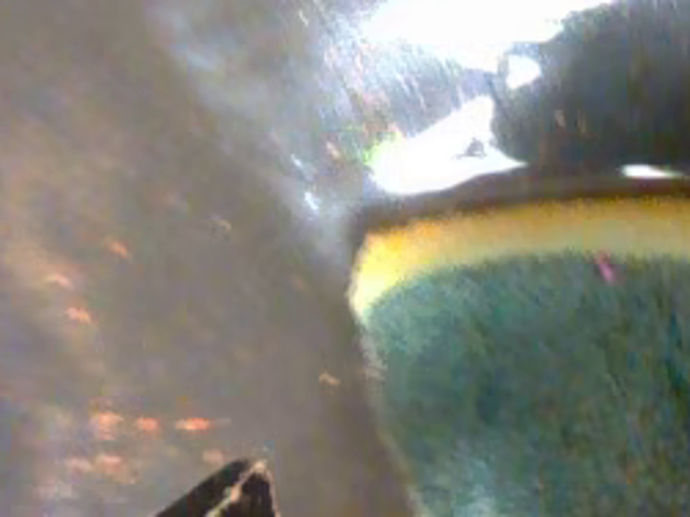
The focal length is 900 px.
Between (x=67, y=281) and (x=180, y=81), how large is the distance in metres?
0.035

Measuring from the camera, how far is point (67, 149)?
0.466 ft

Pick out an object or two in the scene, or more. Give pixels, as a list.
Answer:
- yellow-and-green sponge [595, 411]

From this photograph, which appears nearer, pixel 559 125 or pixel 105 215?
pixel 559 125

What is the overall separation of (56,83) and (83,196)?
0.017 meters

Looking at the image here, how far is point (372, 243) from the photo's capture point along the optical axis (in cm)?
13.1

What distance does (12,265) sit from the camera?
147 millimetres

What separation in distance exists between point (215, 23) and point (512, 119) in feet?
0.148

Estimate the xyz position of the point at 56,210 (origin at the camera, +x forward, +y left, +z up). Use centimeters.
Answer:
(14.4, 4.2, 0.8)

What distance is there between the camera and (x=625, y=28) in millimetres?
116

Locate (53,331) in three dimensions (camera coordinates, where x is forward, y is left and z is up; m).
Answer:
(0.148, 0.043, -0.011)

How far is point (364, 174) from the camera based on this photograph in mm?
130

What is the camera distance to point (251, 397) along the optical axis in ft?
0.463

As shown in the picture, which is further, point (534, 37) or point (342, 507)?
point (342, 507)

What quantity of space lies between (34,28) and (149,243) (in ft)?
0.117

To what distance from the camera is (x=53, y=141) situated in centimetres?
14.2

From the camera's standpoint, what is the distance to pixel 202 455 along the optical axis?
0.475ft
